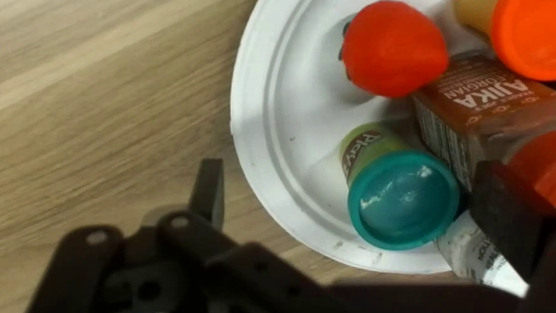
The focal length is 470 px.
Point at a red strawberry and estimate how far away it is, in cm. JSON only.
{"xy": [393, 48], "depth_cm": 18.2}
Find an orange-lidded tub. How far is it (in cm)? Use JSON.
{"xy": [551, 13], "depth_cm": 18.7}
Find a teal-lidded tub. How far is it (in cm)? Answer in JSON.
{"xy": [403, 201], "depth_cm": 20.9}
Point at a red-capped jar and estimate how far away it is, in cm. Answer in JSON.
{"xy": [495, 102], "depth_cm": 18.7}
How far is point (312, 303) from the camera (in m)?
0.081
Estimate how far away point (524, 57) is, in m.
0.191
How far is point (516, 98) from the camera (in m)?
0.185
